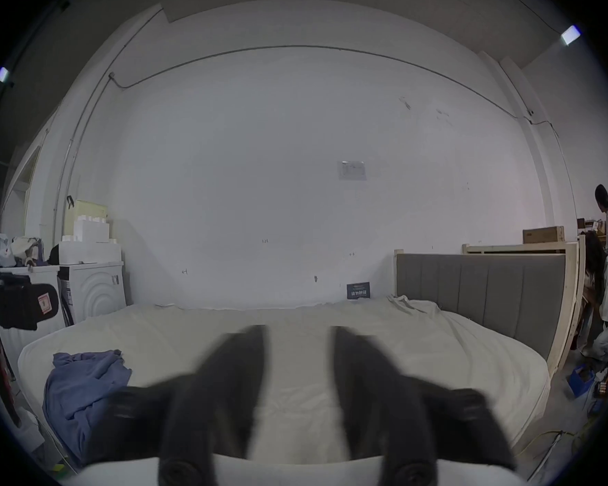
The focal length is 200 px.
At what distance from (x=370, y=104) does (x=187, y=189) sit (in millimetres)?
1781

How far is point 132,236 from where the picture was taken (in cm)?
126.6

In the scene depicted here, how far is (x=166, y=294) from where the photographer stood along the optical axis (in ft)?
4.14

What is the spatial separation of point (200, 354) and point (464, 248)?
210.9 centimetres

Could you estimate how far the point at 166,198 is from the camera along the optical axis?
1.31 meters

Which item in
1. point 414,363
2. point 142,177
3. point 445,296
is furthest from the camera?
point 142,177

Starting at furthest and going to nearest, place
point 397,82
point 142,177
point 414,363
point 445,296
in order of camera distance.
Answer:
point 397,82, point 142,177, point 445,296, point 414,363

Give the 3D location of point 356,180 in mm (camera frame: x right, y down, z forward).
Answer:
(404, -482, 1416)

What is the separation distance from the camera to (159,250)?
4.203 ft

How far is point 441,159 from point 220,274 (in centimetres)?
222.1

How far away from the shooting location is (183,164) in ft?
4.36

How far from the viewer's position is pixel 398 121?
1.49 m

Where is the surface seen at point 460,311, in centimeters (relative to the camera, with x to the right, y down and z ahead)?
(67.7, 29.3, 63.1)

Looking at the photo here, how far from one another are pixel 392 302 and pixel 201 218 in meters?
1.42

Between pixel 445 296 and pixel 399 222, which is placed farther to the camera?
pixel 399 222

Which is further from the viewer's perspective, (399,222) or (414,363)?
(399,222)

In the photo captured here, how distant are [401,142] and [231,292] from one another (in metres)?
1.89

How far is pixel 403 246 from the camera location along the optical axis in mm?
1412

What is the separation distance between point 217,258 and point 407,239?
1.45 m

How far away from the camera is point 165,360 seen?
1.600 feet

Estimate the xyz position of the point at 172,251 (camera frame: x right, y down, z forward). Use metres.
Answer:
(-1.018, 0.068, 1.289)

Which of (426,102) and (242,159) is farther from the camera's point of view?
(426,102)

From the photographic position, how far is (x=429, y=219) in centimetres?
144.7
